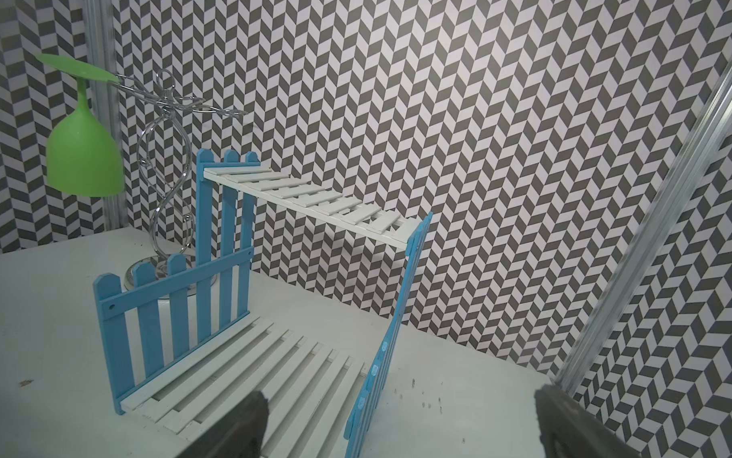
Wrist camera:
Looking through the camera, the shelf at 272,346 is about 48 cm away.
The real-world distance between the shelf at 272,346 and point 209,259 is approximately 18 cm.
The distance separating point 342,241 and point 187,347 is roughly 33 cm.
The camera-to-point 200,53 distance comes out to 60 cm.
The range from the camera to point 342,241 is 62 cm.
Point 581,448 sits 6 cm from the camera.
